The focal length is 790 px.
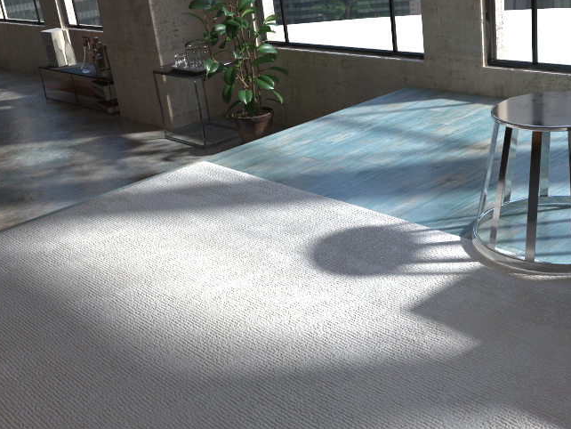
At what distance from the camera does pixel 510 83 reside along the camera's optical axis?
15.0 feet

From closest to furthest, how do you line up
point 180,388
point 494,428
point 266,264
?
point 494,428 → point 180,388 → point 266,264

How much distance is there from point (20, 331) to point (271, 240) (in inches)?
38.8

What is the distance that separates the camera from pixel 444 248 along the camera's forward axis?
2846 mm

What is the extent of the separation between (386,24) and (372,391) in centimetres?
365

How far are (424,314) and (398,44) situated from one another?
318 cm

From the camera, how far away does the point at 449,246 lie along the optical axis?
285cm

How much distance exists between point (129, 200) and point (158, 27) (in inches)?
119

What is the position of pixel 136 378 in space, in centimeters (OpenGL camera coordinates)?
(-43, -48, -231)

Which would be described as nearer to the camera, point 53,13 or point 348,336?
point 348,336

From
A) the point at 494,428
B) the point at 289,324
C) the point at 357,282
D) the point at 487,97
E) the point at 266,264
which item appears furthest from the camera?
the point at 487,97

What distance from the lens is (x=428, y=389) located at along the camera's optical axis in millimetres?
2073

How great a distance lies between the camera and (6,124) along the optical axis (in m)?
7.69

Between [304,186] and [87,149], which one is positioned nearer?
[304,186]

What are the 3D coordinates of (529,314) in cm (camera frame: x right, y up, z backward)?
(73, -30, -236)

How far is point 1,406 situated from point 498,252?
164cm

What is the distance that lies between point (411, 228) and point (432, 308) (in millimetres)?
630

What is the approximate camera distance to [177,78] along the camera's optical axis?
6627 millimetres

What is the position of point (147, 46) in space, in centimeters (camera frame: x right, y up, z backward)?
(-115, 139, -656)

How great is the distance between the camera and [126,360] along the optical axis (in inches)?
95.2

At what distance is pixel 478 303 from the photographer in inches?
96.9

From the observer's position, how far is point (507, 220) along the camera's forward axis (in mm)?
3016

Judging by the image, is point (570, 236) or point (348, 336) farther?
point (570, 236)
